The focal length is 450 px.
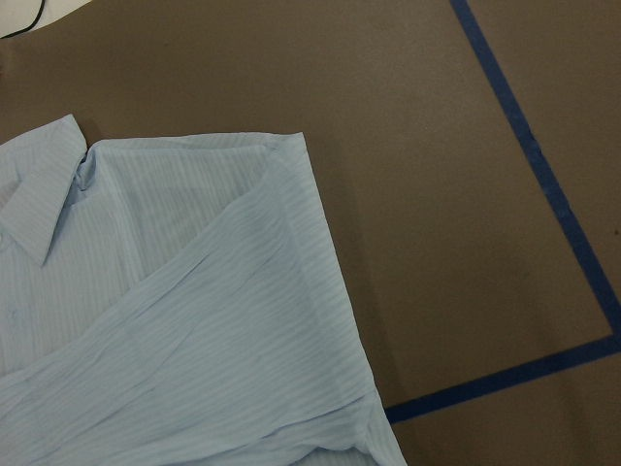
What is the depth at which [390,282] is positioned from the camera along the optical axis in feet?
0.946

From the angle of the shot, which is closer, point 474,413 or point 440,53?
point 474,413

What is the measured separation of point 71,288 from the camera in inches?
13.73

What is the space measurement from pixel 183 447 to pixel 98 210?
0.620 feet

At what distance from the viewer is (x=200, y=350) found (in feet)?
1.017

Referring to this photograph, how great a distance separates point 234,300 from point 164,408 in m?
0.087

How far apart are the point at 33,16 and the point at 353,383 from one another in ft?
1.958

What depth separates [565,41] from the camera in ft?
0.945

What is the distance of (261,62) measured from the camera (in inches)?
13.51

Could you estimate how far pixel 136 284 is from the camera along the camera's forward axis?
33.3cm

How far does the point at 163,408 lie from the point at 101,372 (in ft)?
0.191

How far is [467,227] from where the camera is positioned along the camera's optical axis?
28.3 cm

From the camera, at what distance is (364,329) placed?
0.942ft

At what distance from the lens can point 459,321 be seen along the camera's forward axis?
0.898 feet

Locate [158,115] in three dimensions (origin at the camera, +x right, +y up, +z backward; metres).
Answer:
(-0.122, 0.093, -0.359)

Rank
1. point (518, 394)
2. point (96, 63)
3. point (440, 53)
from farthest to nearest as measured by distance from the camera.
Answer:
point (96, 63) > point (440, 53) > point (518, 394)

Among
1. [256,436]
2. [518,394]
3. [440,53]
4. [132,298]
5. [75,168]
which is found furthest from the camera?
[75,168]

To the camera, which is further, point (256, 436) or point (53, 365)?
point (53, 365)

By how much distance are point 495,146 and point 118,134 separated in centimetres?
28.6

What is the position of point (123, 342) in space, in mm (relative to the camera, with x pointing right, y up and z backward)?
(-137, -81, -327)

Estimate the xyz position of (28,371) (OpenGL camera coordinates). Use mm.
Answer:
(-217, -107, -342)

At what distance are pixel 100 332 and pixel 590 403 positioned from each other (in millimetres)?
324

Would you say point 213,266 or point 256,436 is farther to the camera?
point 213,266
